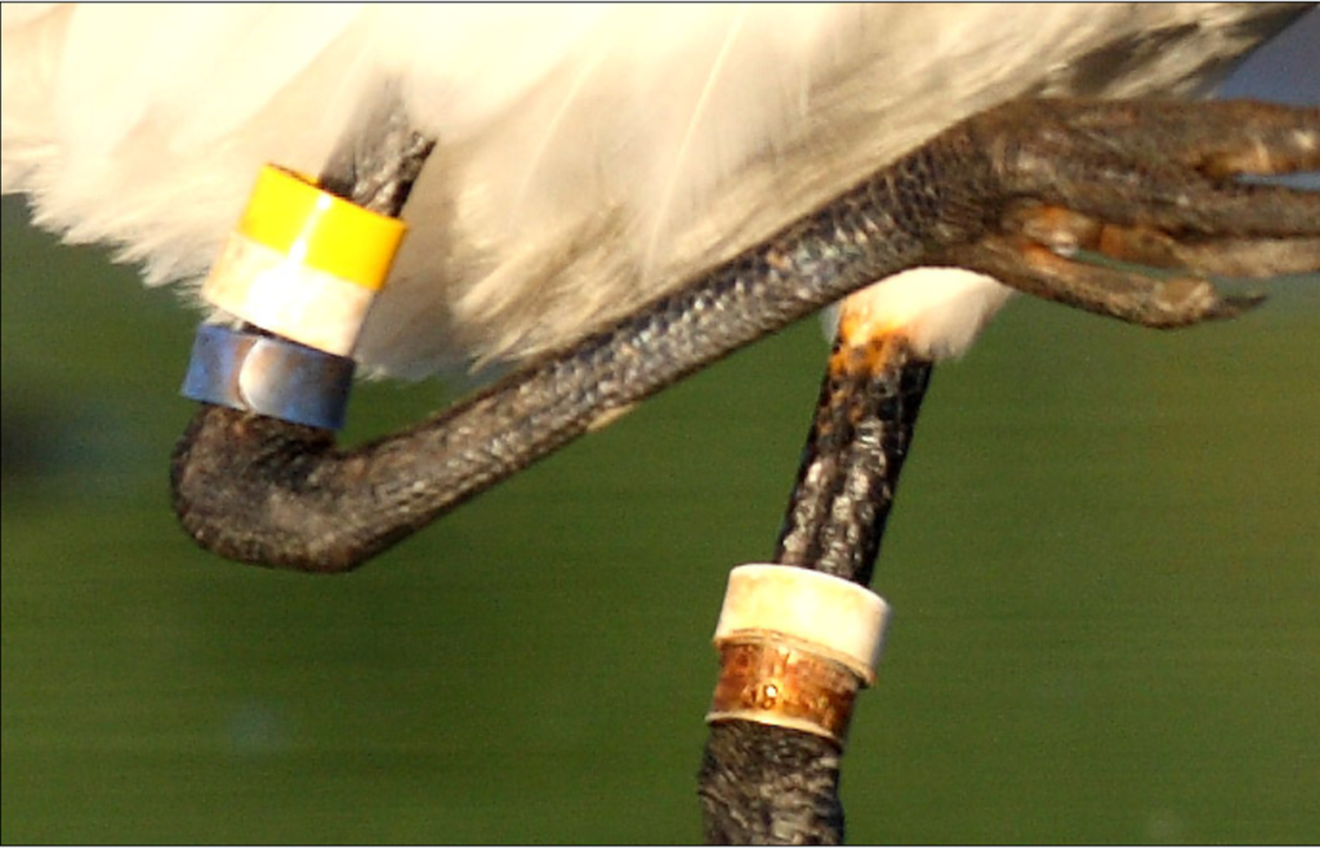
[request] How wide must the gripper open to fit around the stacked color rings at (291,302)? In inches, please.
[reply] 0.7 inches, roughly.
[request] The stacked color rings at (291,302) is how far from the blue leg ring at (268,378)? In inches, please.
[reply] Somewhere around 0.4 inches.
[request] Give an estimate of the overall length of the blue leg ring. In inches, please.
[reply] My estimate is 0.7 inches.
